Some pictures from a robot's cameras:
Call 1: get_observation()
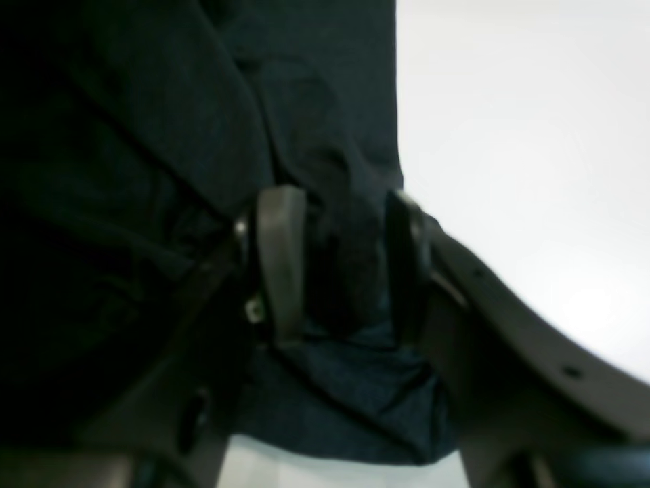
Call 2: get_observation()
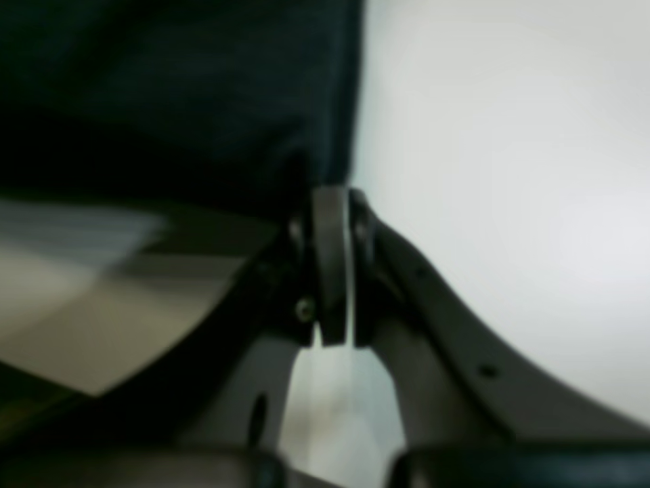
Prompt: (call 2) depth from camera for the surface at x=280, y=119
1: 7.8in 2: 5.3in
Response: 2

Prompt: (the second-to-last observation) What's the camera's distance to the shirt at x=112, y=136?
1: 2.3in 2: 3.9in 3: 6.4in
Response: 3

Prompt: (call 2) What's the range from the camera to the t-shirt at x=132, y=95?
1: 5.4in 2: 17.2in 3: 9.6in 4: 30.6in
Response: 1

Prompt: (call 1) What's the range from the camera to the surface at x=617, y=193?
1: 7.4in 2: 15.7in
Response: 1

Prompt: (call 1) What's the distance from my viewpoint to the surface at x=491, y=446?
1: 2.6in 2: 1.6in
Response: 1

